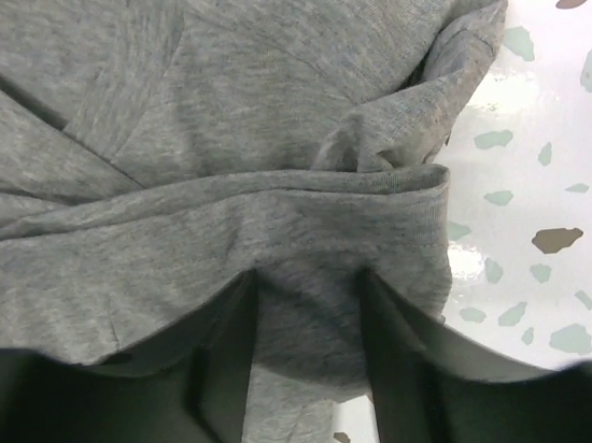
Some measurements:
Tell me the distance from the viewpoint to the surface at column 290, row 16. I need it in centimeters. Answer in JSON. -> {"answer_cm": 13.4}
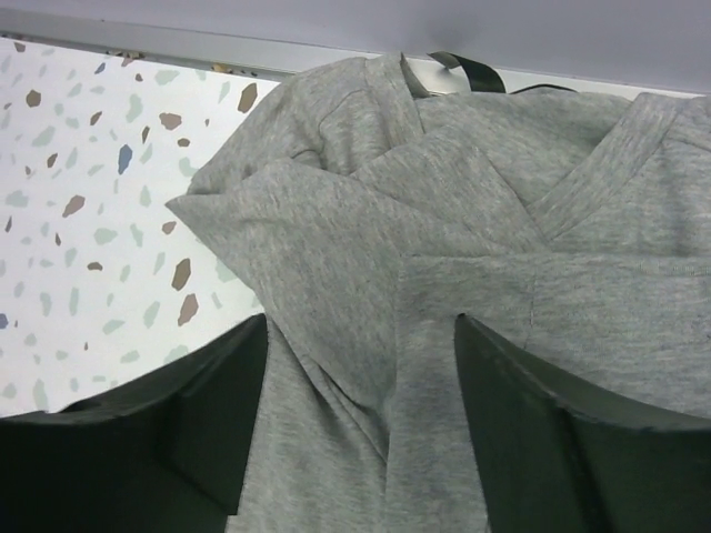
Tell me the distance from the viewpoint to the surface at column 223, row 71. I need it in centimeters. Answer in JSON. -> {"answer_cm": 31.5}
